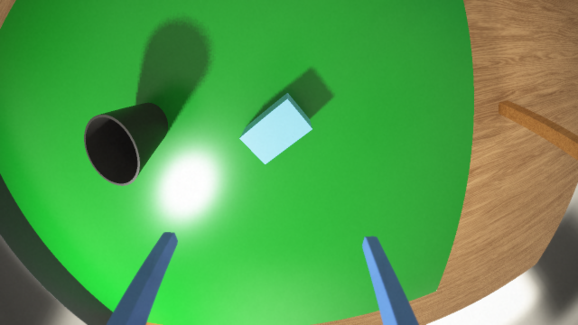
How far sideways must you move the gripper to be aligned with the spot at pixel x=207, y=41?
8.7 cm to the left

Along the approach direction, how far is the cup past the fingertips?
roughly 15.7 cm

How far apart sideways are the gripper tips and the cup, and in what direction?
22.0 cm to the left

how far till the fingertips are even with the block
roughly 16.7 cm

